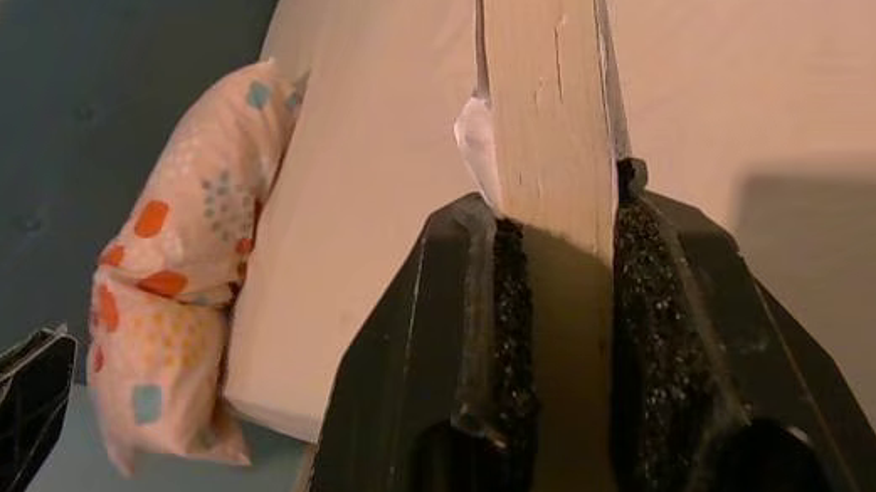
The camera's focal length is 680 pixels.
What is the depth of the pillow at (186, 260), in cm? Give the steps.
Actual span ~ 51.8 cm
Opposite edges: (159, 450), (212, 87)
Span in pixels = sqrt((212 - 159)**2 + (450 - 87)**2) = 367 px
Depth = focal length * actual span / span in pixels = 680 * 51.8 / 367 = 96.0 cm
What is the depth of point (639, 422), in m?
0.07
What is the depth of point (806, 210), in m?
0.32
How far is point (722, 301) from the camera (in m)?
0.07
